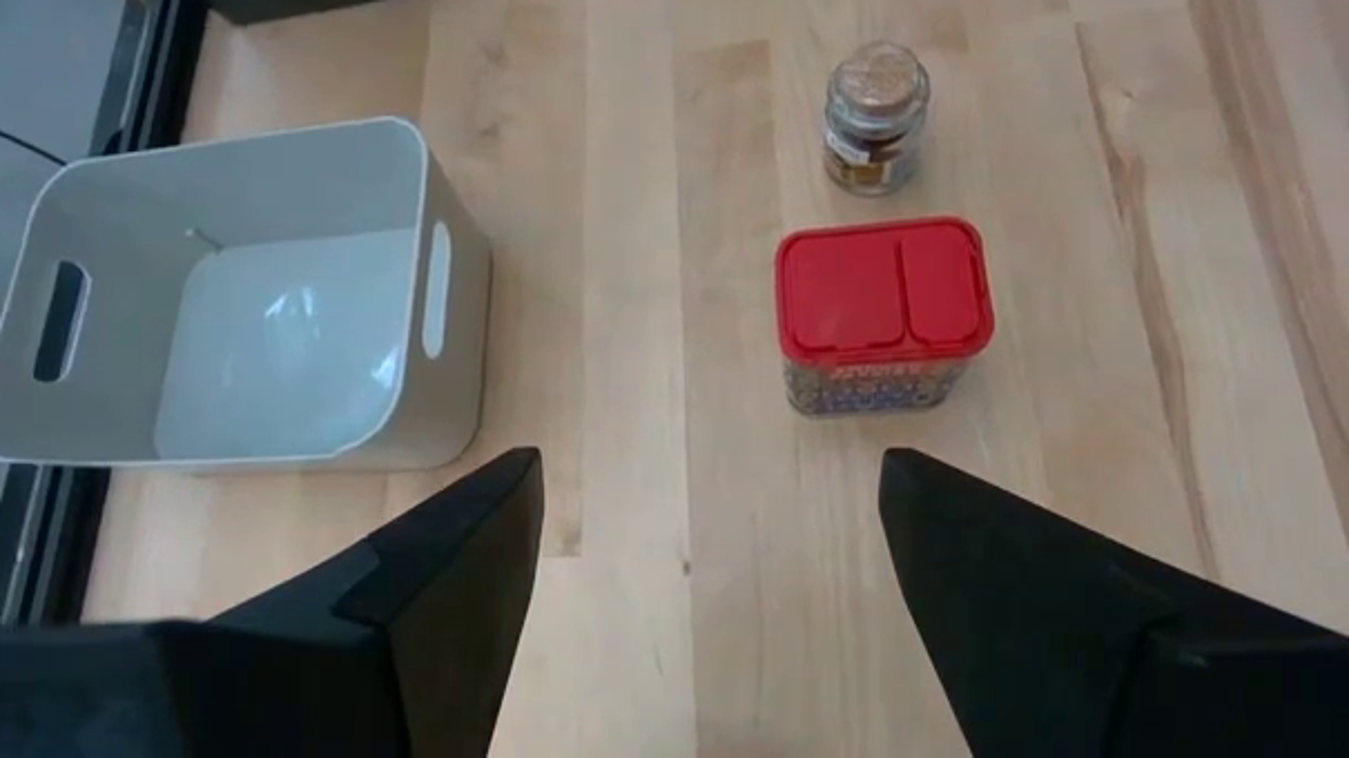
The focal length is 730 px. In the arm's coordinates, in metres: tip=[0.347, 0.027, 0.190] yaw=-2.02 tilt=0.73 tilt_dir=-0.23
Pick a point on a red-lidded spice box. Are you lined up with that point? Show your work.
Red-lidded spice box: pixel (886, 315)
Going straight down, the gripper lands at: (769, 581)
Gap right in the image ~ 0.044 m
Gap up in the image ~ 0.074 m
Image right, in the arm's axes = (cos(yaw), sin(yaw)) = (cos(-2.02), sin(-2.02)) = (-0.434, -0.901)
Image up, in the arm's axes = (-sin(yaw), cos(yaw)) = (0.901, -0.434)
Move = gap right * image right + gap up * image up = 0.044 * (-0.434, -0.901) + 0.074 * (0.901, -0.434) = (0.048, -0.072) m
Target = tip + move = (0.347, 0.027) + (0.048, -0.072) = (0.395, -0.045) m
Length of the move = sqrt(0.048**2 + (-0.072)**2) = 0.087 m
Lined up (within 0.02 m)? 0.087 >= 0.02, so no
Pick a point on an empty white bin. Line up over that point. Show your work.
Empty white bin: pixel (219, 302)
Going straight down, the gripper lands at: (769, 581)
Gap right in the image ~ -0.278 m
Gap up in the image ~ 0.144 m
Image right, in the arm's axes = (cos(yaw), sin(yaw)) = (cos(-2.02), sin(-2.02)) = (-0.434, -0.901)
Image up, in the arm's axes = (-sin(yaw), cos(yaw)) = (0.901, -0.434)
Move = gap right * image right + gap up * image up = -0.278 * (-0.434, -0.901) + 0.144 * (0.901, -0.434) = (0.250, 0.188) m
Target = tip + move = (0.347, 0.027) + (0.250, 0.188) = (0.597, 0.215) m
Length of the move = sqrt(0.250**2 + 0.188**2) = 0.313 m
Lined up to begin with (within 0.02 m)? 0.313 >= 0.02, so no
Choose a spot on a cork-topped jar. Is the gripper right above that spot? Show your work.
Cork-topped jar: pixel (875, 114)
Going straight down, the gripper lands at: (769, 581)
Gap right in the image ~ 0.053 m
Gap up in the image ~ 0.168 m
Image right, in the arm's axes = (cos(yaw), sin(yaw)) = (cos(-2.02), sin(-2.02)) = (-0.434, -0.901)
Image up, in the arm's axes = (-sin(yaw), cos(yaw)) = (0.901, -0.434)
Move = gap right * image right + gap up * image up = 0.053 * (-0.434, -0.901) + 0.168 * (0.901, -0.434) = (0.128, -0.121) m
Target = tip + move = (0.347, 0.027) + (0.128, -0.121) = (0.475, -0.094) m
Length of the move = sqrt(0.128**2 + (-0.121)**2) = 0.176 m
Lined up (within 0.02 m)? 0.176 >= 0.02, so no
